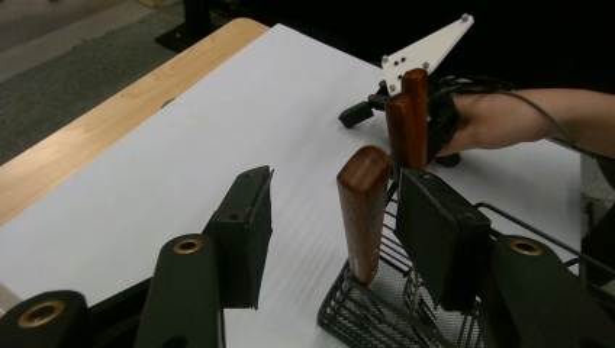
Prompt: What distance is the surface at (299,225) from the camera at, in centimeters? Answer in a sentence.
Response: The surface at (299,225) is at a depth of 32.1 centimeters.

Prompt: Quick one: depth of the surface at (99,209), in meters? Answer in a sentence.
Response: The distance from the camera to the surface at (99,209) is 0.299 meters.

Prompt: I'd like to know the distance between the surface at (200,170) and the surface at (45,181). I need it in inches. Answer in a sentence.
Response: The direct distance between the surface at (200,170) and the surface at (45,181) works out to 6.4 inches.

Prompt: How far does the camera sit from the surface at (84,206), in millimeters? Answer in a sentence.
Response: Seen from the camera, the surface at (84,206) lies at a depth of 299 millimeters.

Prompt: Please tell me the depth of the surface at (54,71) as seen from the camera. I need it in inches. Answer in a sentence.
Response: The distance from the camera to the surface at (54,71) is 52.8 inches.

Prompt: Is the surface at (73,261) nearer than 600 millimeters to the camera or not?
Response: yes

